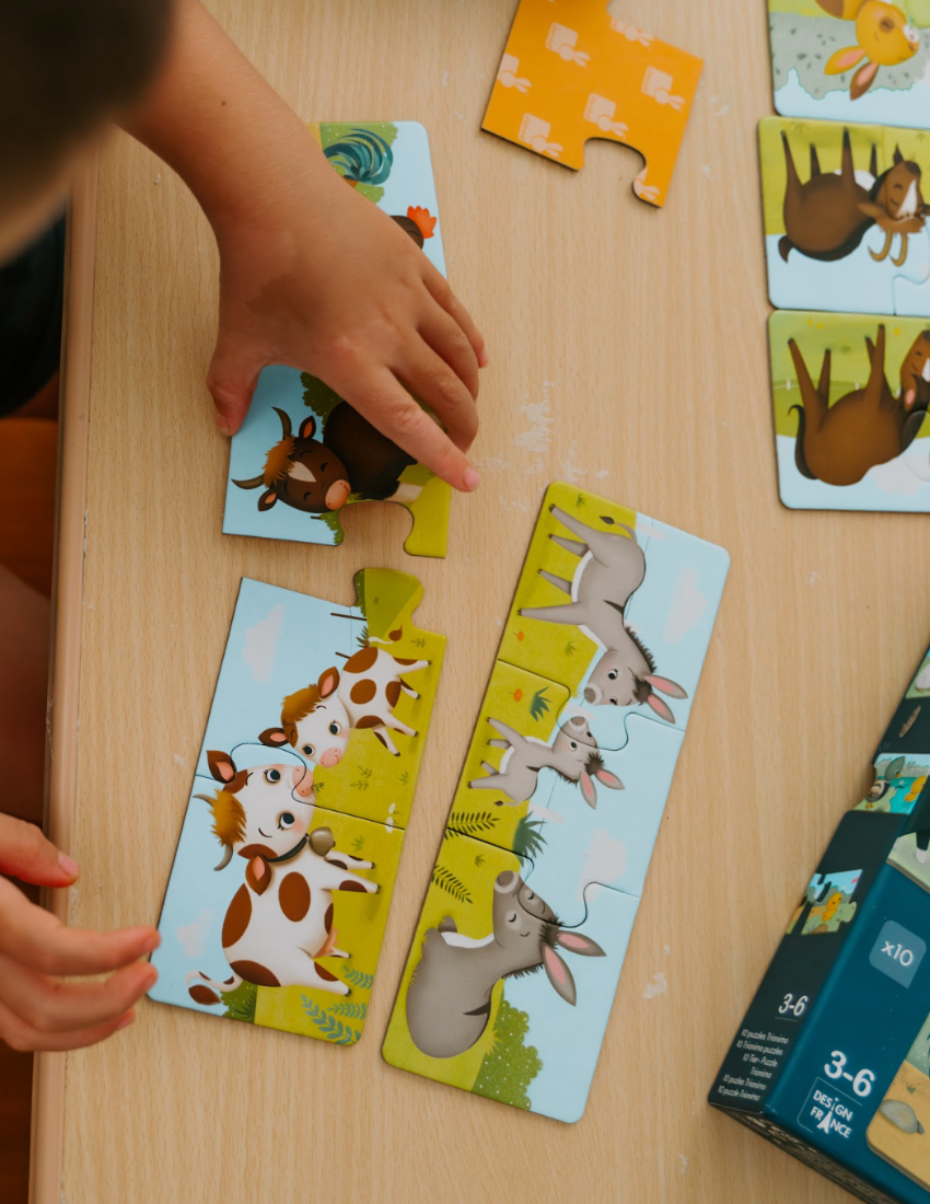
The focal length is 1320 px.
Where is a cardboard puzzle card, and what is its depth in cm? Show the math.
Pixel: (557, 806)
Edge pixels: (485, 1095), (635, 512)
Size in pixels = √((635 − 485)² + (1095 − 512)²) = 602 px
True size ≈ 21.0 cm
Distance = focal length × true size / size in pixels = 1320 × 21.0 / 602 = 46.0 cm
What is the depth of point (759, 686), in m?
0.489
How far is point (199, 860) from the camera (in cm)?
44.1
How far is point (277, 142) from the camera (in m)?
0.434
